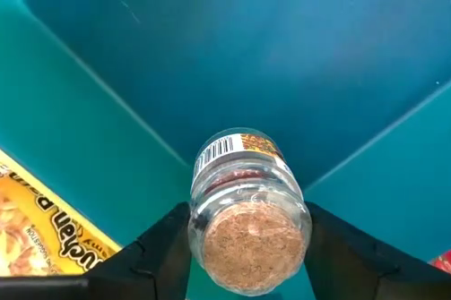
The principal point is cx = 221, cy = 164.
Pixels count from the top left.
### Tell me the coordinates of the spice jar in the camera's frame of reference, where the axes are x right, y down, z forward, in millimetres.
(8, 16, 82)

